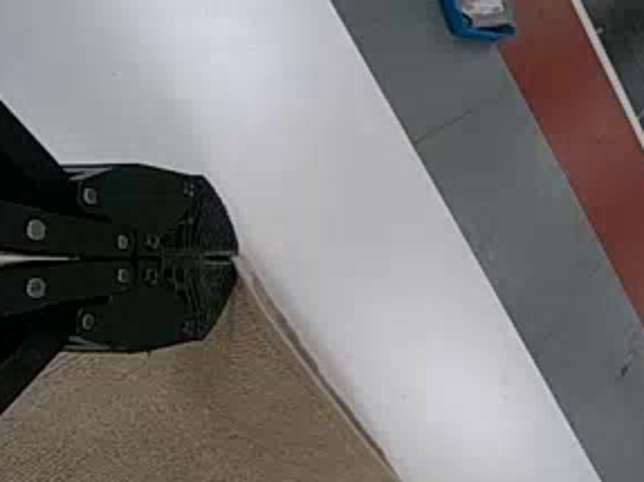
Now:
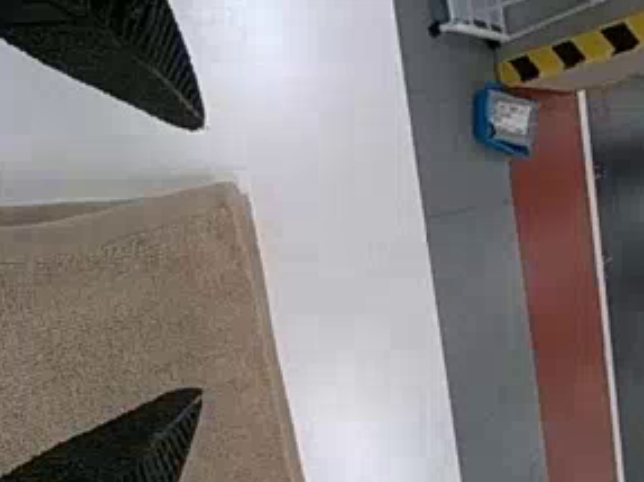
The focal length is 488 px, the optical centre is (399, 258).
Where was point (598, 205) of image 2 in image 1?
[610, 61]
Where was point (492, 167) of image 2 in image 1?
[481, 58]
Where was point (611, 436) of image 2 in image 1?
out of view
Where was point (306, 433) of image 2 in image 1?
[305, 301]
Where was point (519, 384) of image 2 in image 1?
[590, 266]
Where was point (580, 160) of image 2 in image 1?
[574, 21]
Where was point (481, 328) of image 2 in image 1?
[530, 224]
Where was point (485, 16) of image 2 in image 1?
out of view
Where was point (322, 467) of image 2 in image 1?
[337, 332]
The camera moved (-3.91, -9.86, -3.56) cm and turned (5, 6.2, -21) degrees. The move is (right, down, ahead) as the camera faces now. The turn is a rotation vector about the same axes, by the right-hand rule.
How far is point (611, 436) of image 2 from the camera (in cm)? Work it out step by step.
Same point in image 1: out of view, so can't triangulate
Depth by eye ≈ 291.2 cm
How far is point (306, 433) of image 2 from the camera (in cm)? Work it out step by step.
Same point in image 1: (305, 301)
Lens distortion: small
Corrected for the turn = (305, 301) rotated by (-5, -6.2, 21) degrees = (231, 297)
Disparity in y = 297 - 433 = -136 px
Pixels from centre = 297 - 258 = 39 px
Depth = (focal length × move down - pixels from centre × move ahead) / disparity = (488 × (-9.86) - 39 × (-3.56)) / (-136) = (-4811.68 - (-138.84)) / (-136) = -4672.84 / (-136) = 34.4 cm
